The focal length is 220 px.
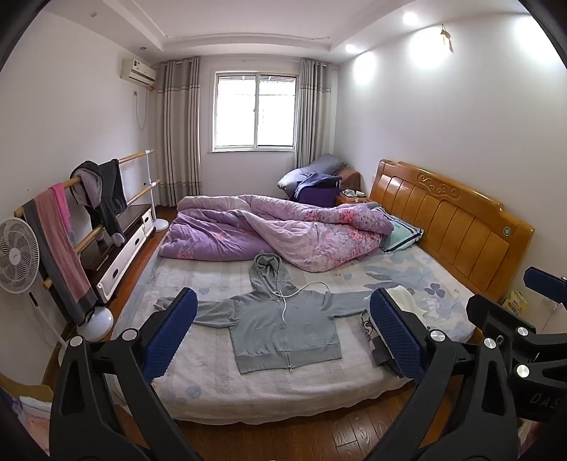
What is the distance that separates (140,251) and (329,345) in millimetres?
2311

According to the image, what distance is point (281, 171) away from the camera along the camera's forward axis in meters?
3.641

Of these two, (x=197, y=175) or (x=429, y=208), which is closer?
(x=429, y=208)

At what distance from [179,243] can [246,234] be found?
47.1 cm

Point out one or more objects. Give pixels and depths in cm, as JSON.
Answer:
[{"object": "grey zip hoodie", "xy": [283, 323], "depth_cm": 94.8}, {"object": "bed", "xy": [220, 386], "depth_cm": 62.5}, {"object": "crumpled purple quilt", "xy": [276, 233], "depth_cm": 143.4}]

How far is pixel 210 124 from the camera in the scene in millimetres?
3194

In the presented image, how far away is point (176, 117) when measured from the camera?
2.920 m

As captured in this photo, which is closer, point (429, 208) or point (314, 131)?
point (429, 208)

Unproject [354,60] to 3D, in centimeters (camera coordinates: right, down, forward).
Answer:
(109.2, -260.2, 247.1)

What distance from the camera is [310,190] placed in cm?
276.4

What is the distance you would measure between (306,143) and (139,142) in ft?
8.998

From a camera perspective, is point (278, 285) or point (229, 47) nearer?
point (278, 285)

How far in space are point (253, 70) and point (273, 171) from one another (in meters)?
1.852

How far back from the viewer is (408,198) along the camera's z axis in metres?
1.759

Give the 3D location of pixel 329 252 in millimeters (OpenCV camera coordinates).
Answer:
(293, 144, 1359)

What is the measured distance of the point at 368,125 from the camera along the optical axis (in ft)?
8.156

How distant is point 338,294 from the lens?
1.141 m

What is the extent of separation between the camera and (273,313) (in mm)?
1005
